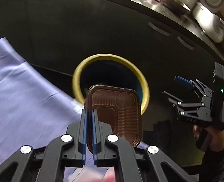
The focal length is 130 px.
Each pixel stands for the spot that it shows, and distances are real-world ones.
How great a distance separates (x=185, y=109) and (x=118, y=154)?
215 mm

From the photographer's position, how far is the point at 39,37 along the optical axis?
670 millimetres

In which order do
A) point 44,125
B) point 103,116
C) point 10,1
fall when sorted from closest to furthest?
point 103,116
point 44,125
point 10,1

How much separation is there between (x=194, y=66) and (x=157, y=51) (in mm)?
303

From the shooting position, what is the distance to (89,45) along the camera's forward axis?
70.7cm

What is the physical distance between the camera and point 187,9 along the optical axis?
1.768ft

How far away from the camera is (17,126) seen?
0.19m

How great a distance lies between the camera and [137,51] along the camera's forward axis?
2.334ft

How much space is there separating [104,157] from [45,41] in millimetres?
829

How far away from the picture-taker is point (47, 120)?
0.729 ft

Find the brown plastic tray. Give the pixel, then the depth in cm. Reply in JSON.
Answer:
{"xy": [116, 112], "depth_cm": 15.2}

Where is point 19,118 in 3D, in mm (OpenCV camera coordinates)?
(-175, 57, 201)

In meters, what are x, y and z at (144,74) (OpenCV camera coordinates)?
(0.228, -0.114, 0.874)

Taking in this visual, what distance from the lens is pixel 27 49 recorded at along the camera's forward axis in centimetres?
77.1

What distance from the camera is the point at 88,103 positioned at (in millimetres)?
132

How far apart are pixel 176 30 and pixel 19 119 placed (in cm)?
71.1

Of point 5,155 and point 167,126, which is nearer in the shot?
point 5,155

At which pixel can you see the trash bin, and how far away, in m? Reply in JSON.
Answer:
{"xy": [145, 89], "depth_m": 0.407}

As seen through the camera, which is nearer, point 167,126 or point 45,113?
point 45,113
